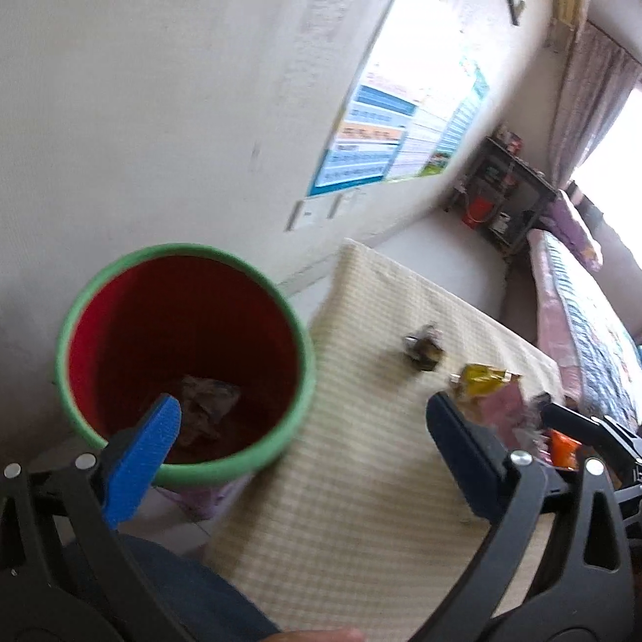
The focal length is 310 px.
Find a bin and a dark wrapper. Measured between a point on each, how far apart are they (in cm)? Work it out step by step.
Bin: pixel (307, 341), depth: about 29.3 cm
Dark wrapper: pixel (423, 348), depth: about 34.1 cm
Difference in the image plane: about 13.9 cm
Depth difference = 34.1 - 29.3 = 4.8 cm
Total distance = sqrt(difference in the image plane^2 + depth difference^2) = sqrt(13.9^2 + 4.8^2) = 14.7 cm
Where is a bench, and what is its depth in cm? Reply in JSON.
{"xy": [356, 494], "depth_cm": 23.6}
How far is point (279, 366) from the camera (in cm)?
33.3
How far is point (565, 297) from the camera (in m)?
0.788
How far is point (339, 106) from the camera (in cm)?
48.9
